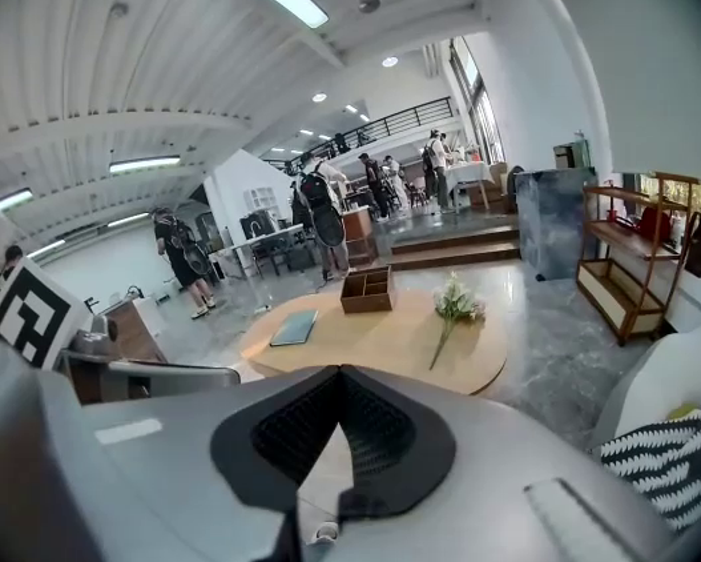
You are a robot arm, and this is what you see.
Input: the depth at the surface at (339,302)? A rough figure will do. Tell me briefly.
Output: From where the picture was taken, the surface at (339,302) is about 35 in away.
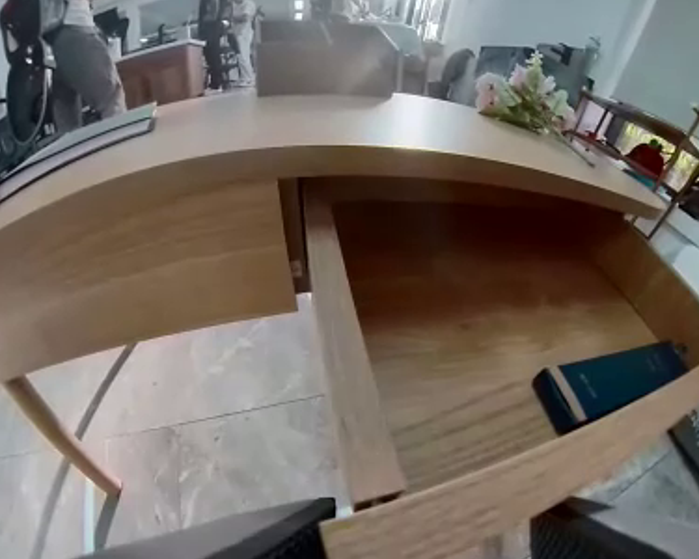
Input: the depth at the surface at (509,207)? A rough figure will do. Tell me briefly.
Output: From where the picture was taken, the surface at (509,207) is about 10 in away.
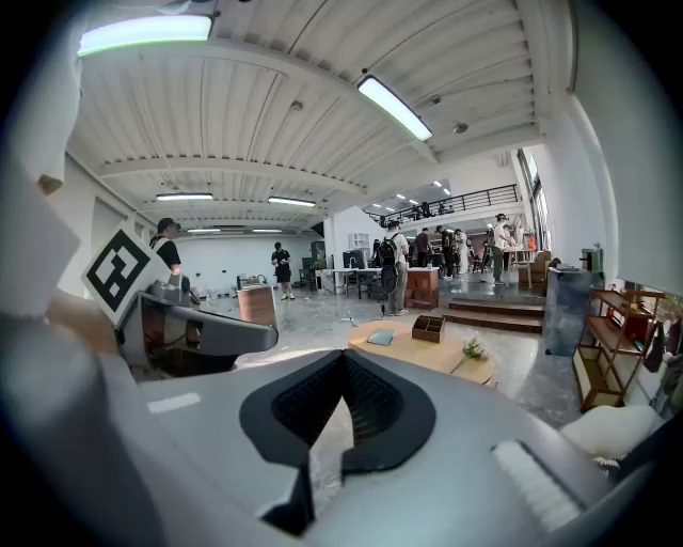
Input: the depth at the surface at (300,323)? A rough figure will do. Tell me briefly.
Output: From where the picture was taken, the surface at (300,323) is about 104 in away.
